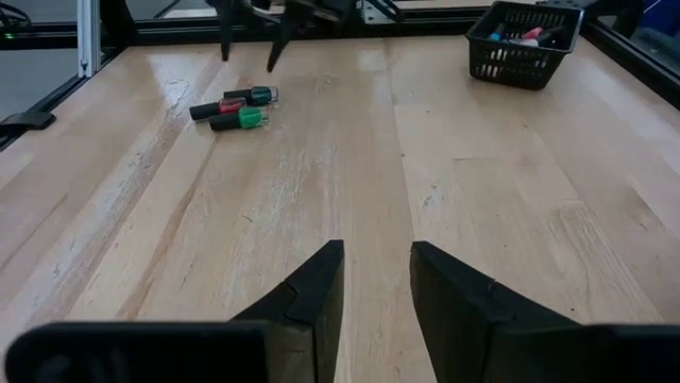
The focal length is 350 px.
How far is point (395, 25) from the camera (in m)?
0.53
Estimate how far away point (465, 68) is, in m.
0.46
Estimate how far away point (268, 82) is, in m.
0.45
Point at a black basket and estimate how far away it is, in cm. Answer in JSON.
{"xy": [517, 65], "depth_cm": 38.8}
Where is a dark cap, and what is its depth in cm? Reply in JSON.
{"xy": [225, 121], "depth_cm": 36.5}
